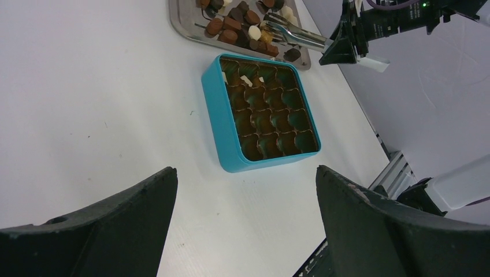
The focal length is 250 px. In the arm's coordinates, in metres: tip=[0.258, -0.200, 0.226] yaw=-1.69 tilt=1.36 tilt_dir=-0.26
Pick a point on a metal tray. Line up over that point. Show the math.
Metal tray: pixel (189, 21)
Spot straight below the gripper: (155, 214)
Error right in the image ≈ 0.010 m
Error up in the image ≈ 0.338 m
Image right, in the arm's axes = (cos(yaw), sin(yaw)) = (cos(-1.69), sin(-1.69)) = (-0.119, -0.993)
Image up, in the arm's axes = (-sin(yaw), cos(yaw)) = (0.993, -0.119)
Move = error right × image right + error up × image up = 0.010 × (-0.119, -0.993) + 0.338 × (0.993, -0.119) = (0.334, -0.050) m
Target = tip + move = (0.258, -0.200) + (0.334, -0.050) = (0.592, -0.250) m
Distance to move = √(0.334² + (-0.050)²) = 0.338 m
Lined up before moving (within 0.02 m)? 0.338 ≥ 0.02, so no
